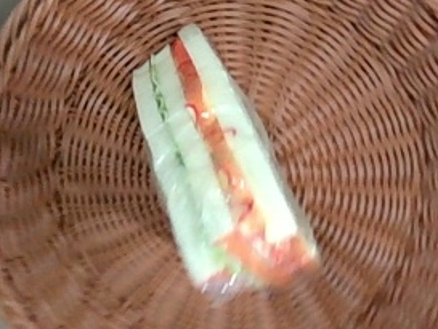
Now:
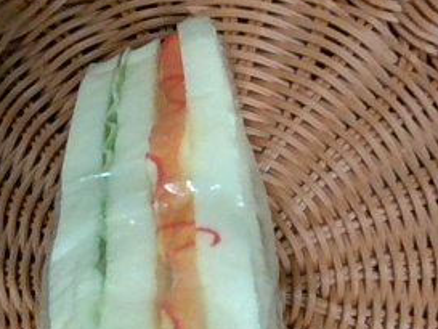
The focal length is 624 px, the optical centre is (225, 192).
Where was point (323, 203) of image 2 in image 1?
[291, 111]
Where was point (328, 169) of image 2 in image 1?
[288, 90]
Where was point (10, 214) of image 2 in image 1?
[110, 175]
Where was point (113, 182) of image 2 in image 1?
[172, 124]
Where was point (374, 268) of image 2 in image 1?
[332, 140]
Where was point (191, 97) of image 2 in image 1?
[199, 69]
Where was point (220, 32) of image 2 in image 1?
[203, 30]
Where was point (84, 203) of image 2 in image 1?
[160, 139]
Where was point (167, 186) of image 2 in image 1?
[202, 115]
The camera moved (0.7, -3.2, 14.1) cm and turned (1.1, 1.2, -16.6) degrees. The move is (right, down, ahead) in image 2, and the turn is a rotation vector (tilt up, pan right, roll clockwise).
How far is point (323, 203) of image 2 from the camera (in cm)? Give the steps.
Match in image 1: (291, 111)
Lens distortion: small
Corrected for the turn = (291, 111) rotated by (-1.1, -1.2, 16.6) degrees = (296, 143)
Disparity in y = 143 − 203 = -60 px
Pixels from centre = 143 − 192 = -49 px
Depth = (focal length × move down − pixels from centre × move ahead) ÷ disparity = (624 × (-3.2) − (-49) × 14.1) ÷ (-60) = (-1996.8 − (-690.9)) ÷ (-60) = -1305.9 ÷ (-60) = 21.8 cm
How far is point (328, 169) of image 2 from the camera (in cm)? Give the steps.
Match in image 1: (288, 90)
Lens distortion: small
Corrected for the turn = (288, 90) rotated by (-1.1, -1.2, 16.6) degrees = (299, 123)
Disparity in y = 123 − 169 = -46 px
Pixels from centre = 123 − 192 = -69 px
Depth = (focal length × move down − pixels from centre × move ahead) ÷ disparity = (624 × (-3.2) − (-69) × 14.1) ÷ (-46) = (-1996.8 − (-972.9)) ÷ (-46) = -1023.9 ÷ (-46) = 22.3 cm
